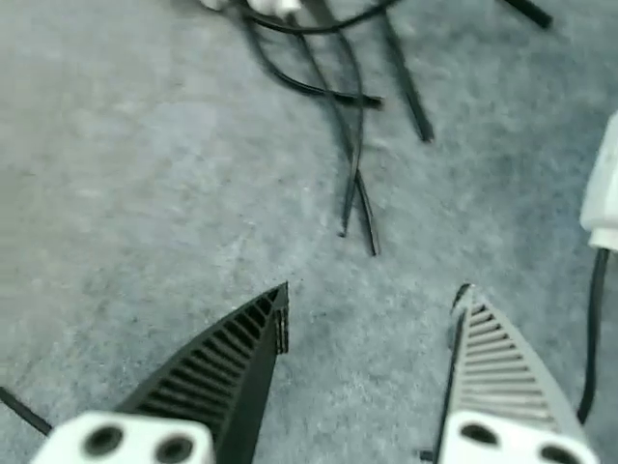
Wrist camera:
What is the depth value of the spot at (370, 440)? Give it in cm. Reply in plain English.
Around 18.5 cm.
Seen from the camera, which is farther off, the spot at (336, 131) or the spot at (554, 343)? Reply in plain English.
I'd go with the spot at (336, 131).
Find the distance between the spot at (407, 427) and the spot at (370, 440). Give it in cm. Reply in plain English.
Estimated: 1.7 cm.
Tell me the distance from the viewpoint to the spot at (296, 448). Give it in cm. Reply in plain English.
The spot at (296, 448) sits about 19.4 cm away.
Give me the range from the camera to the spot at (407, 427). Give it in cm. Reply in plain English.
I'd say 18.1 cm.
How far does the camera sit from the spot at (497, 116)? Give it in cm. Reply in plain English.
Somewhere near 18.3 cm.
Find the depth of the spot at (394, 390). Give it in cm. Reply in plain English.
Close to 18.4 cm.
